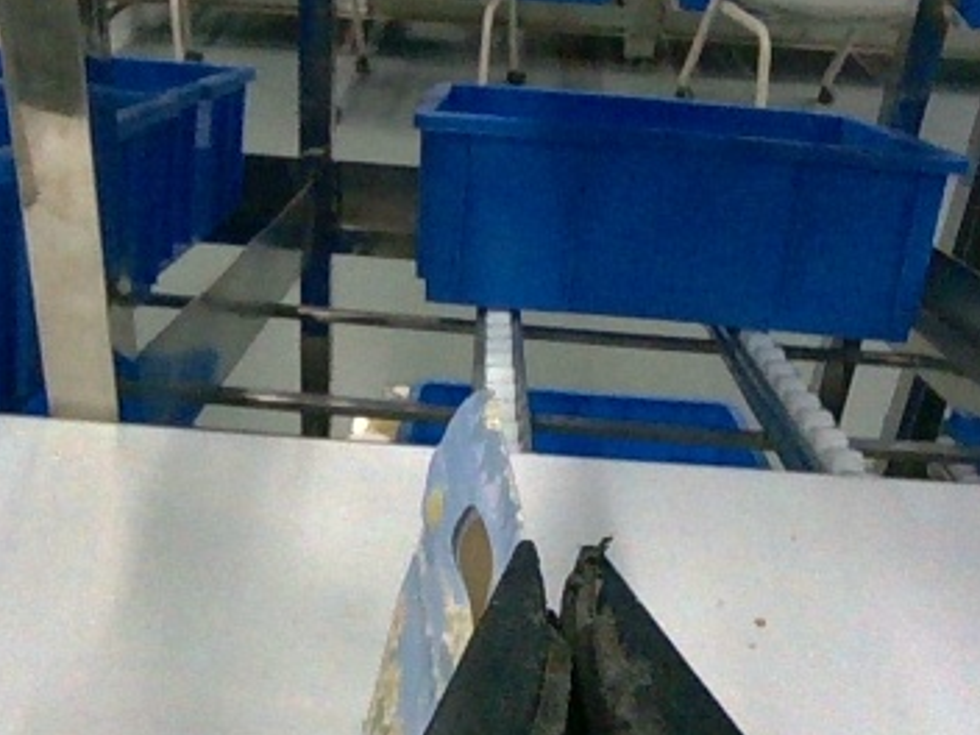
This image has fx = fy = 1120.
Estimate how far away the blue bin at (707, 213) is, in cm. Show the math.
Actual size ≈ 44.9 cm
Edge pixels: (421, 190), (931, 232)
Size in the image = sqrt((931 - 421)^2 + (232 - 190)^2) = 512 px
Distance = focal length * actual size / size in the image = 1120 * 44.9 / 512 = 98.2 cm
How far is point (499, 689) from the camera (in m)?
0.079
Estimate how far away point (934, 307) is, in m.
1.097
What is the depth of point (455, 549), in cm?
32.7
